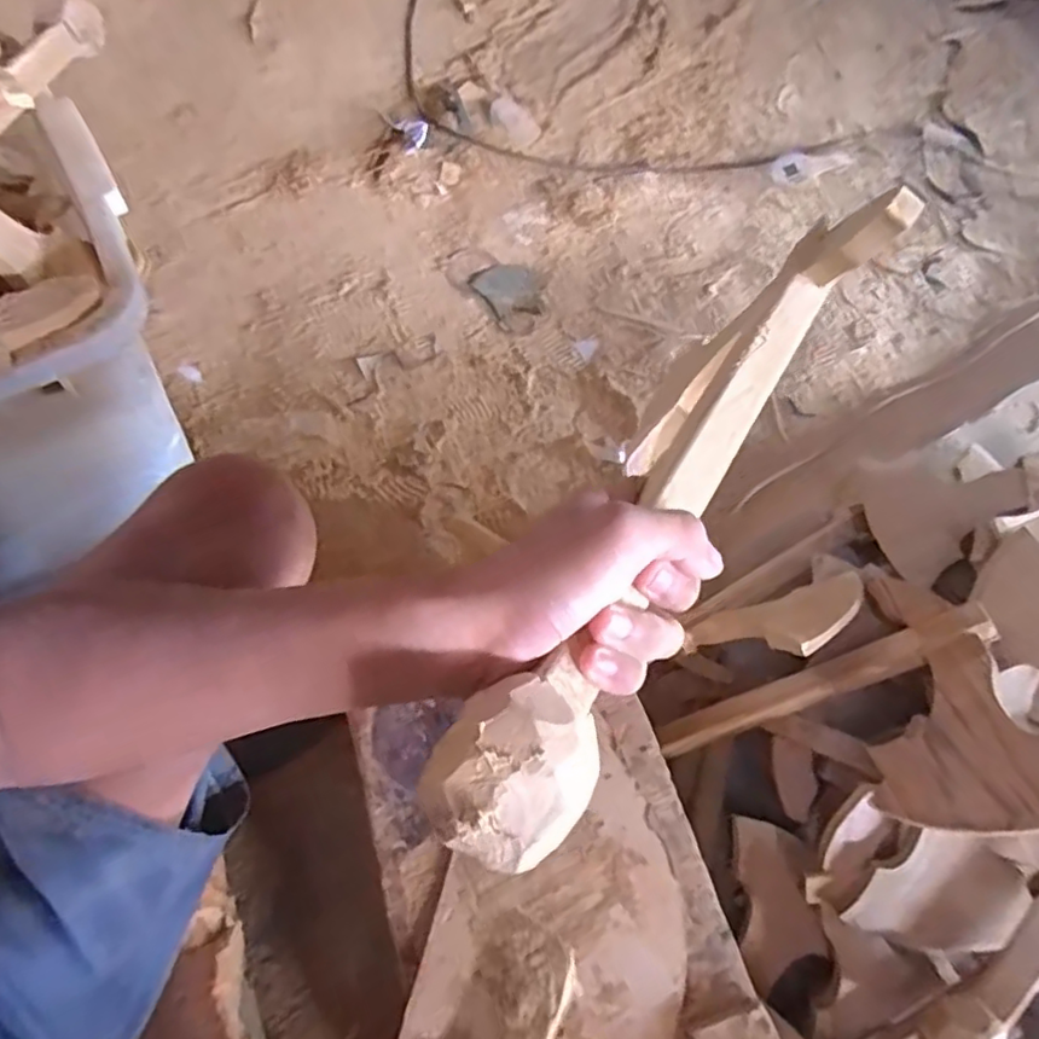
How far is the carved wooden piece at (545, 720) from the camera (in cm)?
29.7
